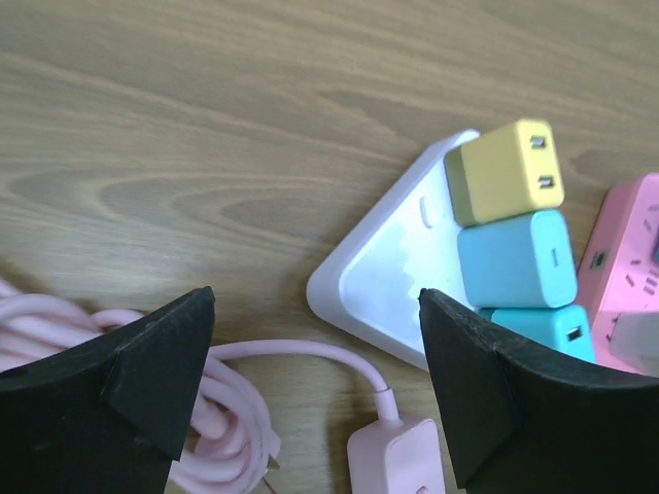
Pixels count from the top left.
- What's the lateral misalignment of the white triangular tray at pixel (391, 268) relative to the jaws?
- Best guess: 33 mm right.
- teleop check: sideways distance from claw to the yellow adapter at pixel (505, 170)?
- About 83 mm right.
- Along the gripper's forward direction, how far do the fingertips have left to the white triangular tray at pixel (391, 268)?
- Around 29 mm to go.
